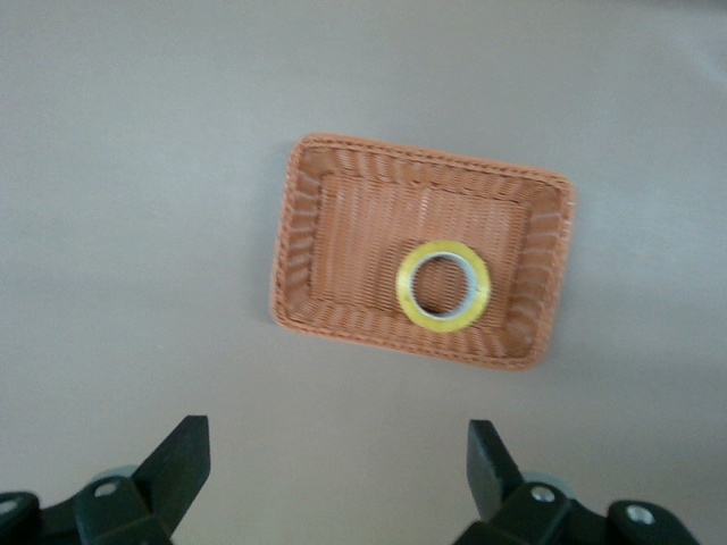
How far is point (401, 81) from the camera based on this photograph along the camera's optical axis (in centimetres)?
56.7

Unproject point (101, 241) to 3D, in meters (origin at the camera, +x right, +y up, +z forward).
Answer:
(-0.373, 0.051, 0.613)

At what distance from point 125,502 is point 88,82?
664 millimetres

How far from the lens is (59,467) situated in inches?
25.88

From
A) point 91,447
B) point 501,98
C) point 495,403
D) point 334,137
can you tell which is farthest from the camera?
point 91,447

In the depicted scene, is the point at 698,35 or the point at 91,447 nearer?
the point at 698,35

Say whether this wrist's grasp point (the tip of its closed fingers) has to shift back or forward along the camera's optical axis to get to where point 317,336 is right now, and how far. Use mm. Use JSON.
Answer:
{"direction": "forward", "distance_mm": 390}

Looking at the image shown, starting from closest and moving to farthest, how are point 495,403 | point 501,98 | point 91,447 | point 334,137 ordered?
point 334,137, point 501,98, point 495,403, point 91,447

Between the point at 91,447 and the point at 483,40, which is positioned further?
the point at 91,447

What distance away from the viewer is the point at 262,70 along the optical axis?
22.63 inches

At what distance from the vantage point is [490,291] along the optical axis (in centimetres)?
58.9

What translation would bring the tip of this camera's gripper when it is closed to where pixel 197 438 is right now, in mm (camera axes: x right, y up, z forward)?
(-44, 11, -25)

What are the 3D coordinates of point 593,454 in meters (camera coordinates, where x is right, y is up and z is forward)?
(0.317, -0.248, 0.611)

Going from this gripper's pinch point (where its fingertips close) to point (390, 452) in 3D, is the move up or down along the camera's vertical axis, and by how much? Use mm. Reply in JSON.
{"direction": "down", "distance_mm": 188}

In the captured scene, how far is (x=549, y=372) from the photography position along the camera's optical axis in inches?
23.72

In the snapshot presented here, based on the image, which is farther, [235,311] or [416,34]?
[235,311]

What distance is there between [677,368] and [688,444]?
110 millimetres

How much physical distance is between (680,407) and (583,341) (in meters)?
0.16

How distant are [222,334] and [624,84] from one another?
2.053 ft

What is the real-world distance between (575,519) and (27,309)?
75.6cm

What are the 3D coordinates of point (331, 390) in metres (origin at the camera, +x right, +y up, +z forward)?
(-0.051, -0.159, 0.622)

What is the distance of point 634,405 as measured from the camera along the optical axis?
601mm

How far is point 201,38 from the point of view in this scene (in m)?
0.57

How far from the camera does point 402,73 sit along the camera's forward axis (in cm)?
56.6

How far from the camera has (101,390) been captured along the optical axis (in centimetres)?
64.0

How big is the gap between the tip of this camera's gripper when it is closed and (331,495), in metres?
0.54

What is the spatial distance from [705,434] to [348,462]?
1.628ft
